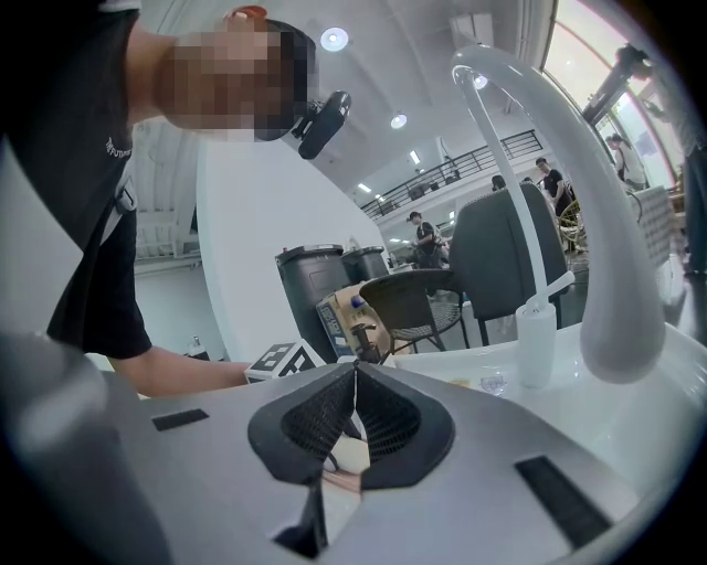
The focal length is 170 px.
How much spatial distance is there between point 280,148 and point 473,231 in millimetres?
2961

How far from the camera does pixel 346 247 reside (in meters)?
2.746

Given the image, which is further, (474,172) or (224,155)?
(474,172)

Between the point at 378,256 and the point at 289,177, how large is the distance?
1.719 meters

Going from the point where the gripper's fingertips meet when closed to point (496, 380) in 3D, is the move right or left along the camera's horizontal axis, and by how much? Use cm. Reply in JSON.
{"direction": "right", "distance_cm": 23.5}

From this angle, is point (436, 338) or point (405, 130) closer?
point (436, 338)

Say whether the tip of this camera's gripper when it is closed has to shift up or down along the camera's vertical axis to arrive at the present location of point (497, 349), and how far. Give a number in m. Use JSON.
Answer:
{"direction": "down", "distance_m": 0.067}

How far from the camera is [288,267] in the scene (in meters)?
0.989

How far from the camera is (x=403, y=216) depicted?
5476 millimetres

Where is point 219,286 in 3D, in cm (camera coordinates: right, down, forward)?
(-42.9, 1.6, 44.8)

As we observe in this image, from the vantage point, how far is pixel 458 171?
4.418m

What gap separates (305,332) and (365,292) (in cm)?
45.0

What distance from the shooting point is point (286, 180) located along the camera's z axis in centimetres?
202.5

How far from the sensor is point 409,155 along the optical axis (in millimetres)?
4962

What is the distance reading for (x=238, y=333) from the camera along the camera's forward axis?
0.451 meters

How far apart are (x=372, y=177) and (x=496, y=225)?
256.38 inches

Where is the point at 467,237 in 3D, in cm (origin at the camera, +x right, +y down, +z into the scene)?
(37.0, -14.3, 47.7)

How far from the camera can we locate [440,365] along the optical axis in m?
0.288

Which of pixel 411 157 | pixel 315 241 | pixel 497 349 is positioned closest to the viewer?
pixel 497 349

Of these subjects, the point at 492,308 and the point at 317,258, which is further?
the point at 317,258

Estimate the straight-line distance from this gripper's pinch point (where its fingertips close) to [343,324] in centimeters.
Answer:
74.2

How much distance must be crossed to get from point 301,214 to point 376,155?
4.924 m

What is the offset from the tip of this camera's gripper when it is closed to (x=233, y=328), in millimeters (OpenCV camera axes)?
(-369, 94, 341)

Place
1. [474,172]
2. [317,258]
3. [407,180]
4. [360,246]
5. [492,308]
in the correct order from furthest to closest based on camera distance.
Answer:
[407,180]
[474,172]
[360,246]
[317,258]
[492,308]

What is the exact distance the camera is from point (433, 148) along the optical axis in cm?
466.2

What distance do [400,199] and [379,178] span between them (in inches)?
45.81

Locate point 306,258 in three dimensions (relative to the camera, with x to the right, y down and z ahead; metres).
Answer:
(-0.301, -0.143, 1.029)
